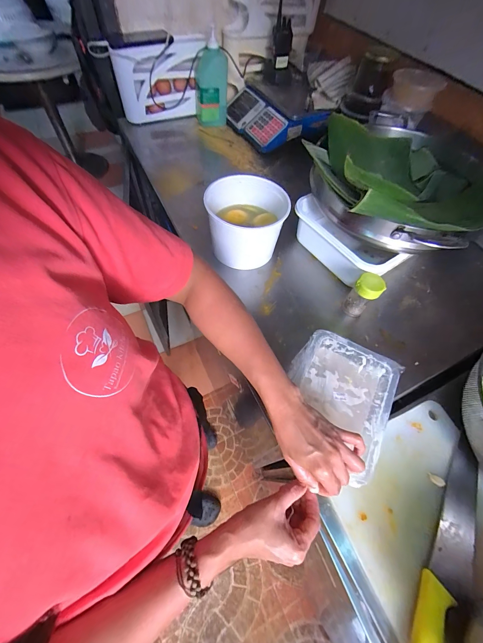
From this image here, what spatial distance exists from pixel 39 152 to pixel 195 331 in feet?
3.808

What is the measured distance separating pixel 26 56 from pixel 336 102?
59.19 inches

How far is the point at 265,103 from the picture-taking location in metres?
0.782

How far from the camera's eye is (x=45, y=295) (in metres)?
0.165

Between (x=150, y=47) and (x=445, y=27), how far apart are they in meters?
0.685

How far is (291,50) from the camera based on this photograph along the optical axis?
0.850 meters

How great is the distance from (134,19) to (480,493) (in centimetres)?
120.4

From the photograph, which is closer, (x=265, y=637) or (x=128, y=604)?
(x=128, y=604)

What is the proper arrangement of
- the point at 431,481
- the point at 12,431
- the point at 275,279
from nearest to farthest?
the point at 12,431 → the point at 431,481 → the point at 275,279

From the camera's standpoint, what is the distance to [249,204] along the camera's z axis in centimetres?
57.7

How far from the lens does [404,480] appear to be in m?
0.409

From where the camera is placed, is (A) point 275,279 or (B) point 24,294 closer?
(B) point 24,294

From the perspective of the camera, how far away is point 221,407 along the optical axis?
47.40 inches

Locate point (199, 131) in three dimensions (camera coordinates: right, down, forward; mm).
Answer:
(-131, -588, 830)

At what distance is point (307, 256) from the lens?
1.965 ft

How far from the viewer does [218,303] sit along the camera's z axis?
334 millimetres

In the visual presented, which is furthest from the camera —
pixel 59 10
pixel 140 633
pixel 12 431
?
pixel 59 10

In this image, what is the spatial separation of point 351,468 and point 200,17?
1.085 metres

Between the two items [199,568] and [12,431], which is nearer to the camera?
[12,431]

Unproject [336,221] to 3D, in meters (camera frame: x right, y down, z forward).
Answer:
(0.179, -0.191, 0.508)

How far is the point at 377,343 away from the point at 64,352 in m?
0.495

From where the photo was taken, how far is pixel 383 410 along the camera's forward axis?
38.6cm

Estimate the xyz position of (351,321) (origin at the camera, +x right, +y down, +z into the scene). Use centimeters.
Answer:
(21.3, 0.0, 52.0)
